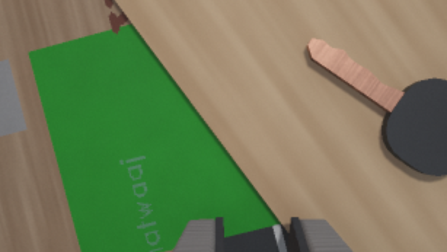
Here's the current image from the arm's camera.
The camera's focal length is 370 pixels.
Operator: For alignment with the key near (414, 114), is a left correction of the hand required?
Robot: no
